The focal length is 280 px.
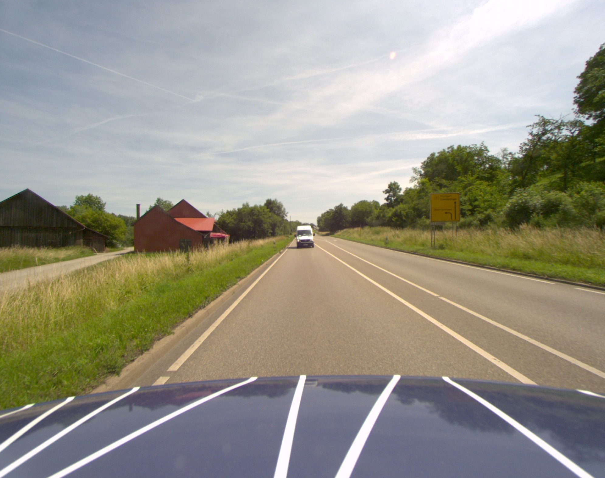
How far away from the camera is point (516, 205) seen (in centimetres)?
2464

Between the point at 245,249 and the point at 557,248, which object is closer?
the point at 557,248

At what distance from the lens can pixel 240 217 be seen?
6289 centimetres

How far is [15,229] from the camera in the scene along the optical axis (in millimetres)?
36688

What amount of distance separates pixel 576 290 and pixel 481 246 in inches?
322

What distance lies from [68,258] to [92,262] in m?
4.54

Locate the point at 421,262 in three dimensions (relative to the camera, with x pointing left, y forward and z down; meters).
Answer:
(-6.34, 14.75, 1.24)

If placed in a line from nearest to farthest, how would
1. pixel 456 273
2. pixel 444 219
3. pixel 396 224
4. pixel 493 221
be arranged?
pixel 456 273 → pixel 444 219 → pixel 493 221 → pixel 396 224

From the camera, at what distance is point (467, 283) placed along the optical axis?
8580 mm

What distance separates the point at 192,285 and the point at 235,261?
7725mm

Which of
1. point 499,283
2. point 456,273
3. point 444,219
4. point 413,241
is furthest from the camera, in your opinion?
point 413,241

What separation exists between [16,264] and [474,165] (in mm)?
60768

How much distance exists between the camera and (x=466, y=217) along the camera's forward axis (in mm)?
36795

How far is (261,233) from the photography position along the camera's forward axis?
5648 cm

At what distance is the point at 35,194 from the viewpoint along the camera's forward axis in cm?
3765

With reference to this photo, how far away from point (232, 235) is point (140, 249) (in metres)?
23.1

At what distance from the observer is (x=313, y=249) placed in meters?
29.6

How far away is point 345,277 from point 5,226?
47.8 m

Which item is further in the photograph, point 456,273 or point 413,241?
point 413,241

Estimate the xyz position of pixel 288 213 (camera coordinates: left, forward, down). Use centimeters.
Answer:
(335, 6751, -627)

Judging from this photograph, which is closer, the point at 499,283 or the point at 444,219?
the point at 499,283

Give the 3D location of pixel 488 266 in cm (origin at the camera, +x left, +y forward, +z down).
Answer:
(-737, 1100, 107)

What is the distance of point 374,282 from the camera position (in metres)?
9.19
